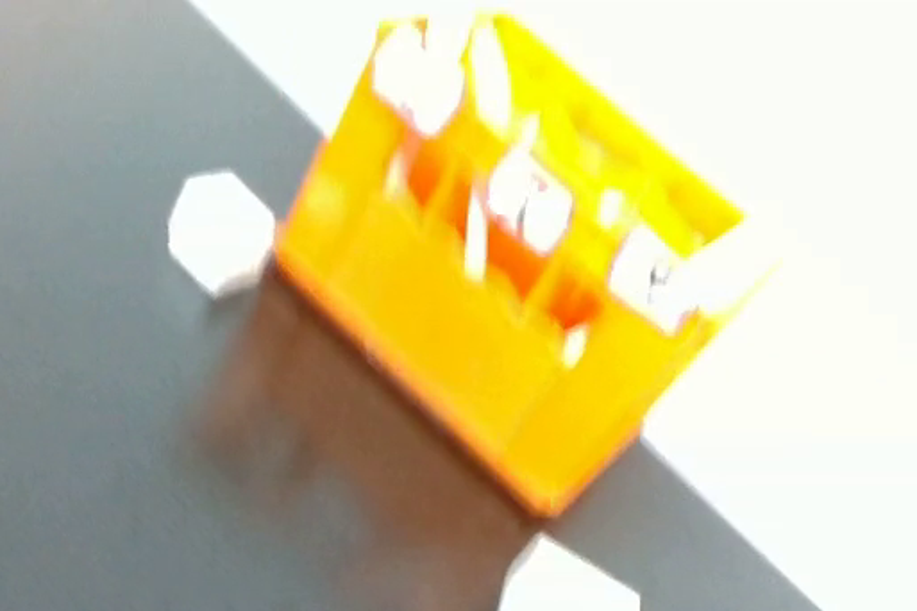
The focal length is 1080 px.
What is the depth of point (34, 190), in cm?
51.0
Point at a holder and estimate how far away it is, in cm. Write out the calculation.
Position in the image: (447, 333)
Edges: (343, 111), (668, 388)
Apparent size = √((668 − 343)² + (388 − 111)²) = 427 px
True size ≈ 20.2 cm
Distance = focal length × true size ÷ apparent size = 1080 × 20.2 ÷ 427 = 51.1 cm
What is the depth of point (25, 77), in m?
0.565
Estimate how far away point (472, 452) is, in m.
0.546
